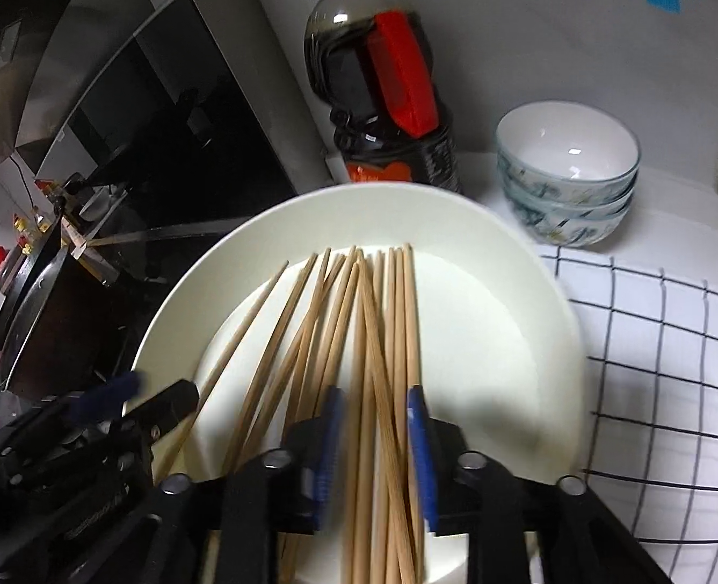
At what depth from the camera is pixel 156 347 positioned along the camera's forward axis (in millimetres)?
227

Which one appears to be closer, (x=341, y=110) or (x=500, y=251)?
(x=500, y=251)

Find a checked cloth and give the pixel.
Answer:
[694, 385]

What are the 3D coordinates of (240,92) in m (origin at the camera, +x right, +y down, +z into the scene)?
(-0.110, -0.186, 0.251)

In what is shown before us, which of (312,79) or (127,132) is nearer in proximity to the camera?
(312,79)

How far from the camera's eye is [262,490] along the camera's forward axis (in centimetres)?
6.1

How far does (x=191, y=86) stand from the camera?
0.826 ft

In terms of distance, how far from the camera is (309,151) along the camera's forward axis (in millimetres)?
355

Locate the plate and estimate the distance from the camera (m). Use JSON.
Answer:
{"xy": [505, 342], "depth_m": 0.192}

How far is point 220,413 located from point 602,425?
27.3 centimetres

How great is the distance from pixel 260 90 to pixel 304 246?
16.6cm

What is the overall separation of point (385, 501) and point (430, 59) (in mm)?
302

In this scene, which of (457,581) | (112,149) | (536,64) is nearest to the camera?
(457,581)

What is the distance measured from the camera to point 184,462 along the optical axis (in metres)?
0.207

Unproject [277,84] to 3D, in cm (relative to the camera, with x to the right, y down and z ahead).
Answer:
(-8.5, -21.5, 28.7)

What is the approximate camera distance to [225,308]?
279mm

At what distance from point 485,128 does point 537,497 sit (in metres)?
0.321

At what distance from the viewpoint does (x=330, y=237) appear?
276mm

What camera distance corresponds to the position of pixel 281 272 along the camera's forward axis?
0.955ft
